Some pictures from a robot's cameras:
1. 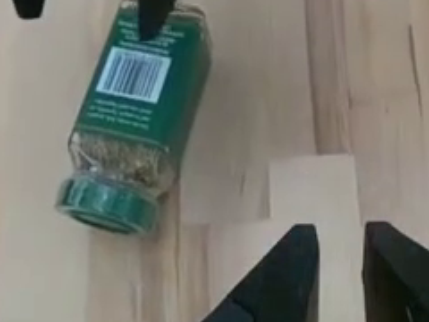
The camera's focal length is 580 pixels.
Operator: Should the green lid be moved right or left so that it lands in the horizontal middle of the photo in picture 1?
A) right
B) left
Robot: A)
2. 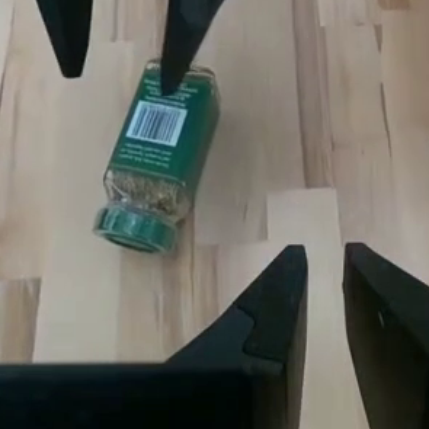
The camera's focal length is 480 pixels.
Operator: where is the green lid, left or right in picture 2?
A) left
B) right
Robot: A)
